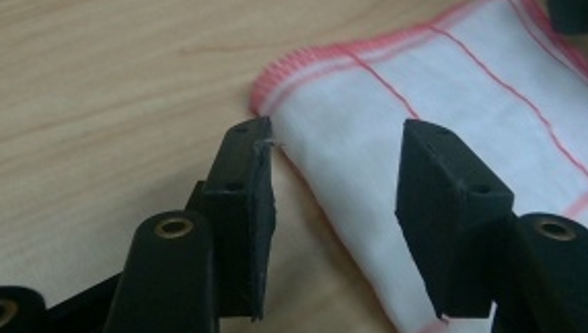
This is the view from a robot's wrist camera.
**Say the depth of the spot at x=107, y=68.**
0.148m.

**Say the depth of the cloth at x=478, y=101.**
0.164m.

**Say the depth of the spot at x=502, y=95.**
0.168m.

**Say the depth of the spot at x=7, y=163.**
0.127m.

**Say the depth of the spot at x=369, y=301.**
0.126m.

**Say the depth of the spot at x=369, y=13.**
0.182m.

